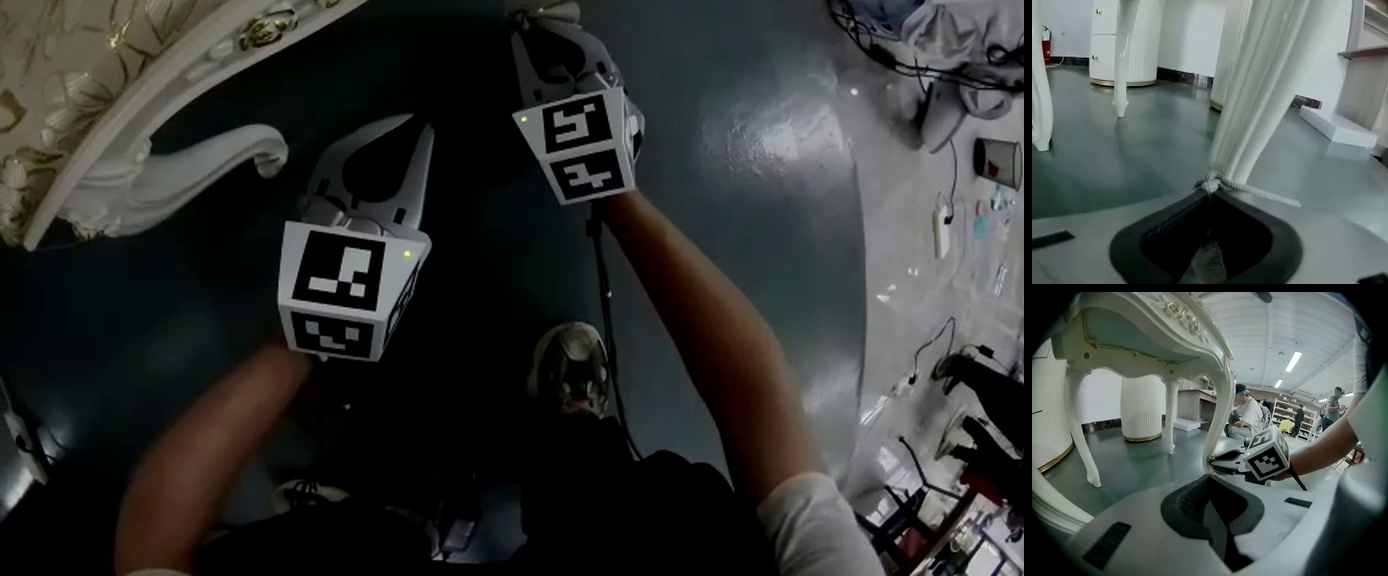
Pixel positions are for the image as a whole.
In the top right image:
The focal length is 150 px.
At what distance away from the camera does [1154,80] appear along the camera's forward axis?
0.84 metres

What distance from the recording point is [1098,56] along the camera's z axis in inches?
22.51

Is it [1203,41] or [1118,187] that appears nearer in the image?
[1118,187]

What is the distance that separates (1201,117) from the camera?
0.49 meters

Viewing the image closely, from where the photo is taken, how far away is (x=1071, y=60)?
4.060 ft

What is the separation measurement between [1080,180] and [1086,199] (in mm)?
40

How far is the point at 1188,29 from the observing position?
860mm

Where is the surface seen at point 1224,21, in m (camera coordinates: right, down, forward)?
(0.056, -0.447, 0.458)

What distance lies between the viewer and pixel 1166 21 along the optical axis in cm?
85.6

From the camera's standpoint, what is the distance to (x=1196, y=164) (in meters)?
0.28

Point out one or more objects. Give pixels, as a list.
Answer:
- white knotted strand [1217,184]
- seat leg [1276,34]

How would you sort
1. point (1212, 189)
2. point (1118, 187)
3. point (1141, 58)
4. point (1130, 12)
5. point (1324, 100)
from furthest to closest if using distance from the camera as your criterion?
point (1324, 100) > point (1141, 58) > point (1130, 12) > point (1118, 187) > point (1212, 189)

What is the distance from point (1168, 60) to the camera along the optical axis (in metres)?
0.99

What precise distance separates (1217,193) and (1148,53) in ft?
2.75

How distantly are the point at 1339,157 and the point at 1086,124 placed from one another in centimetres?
70.8

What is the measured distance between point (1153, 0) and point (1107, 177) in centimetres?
83.2

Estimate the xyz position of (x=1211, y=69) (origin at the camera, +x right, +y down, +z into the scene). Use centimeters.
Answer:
(1.1, -49.4, 95.8)

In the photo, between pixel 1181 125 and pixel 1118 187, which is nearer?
pixel 1118 187
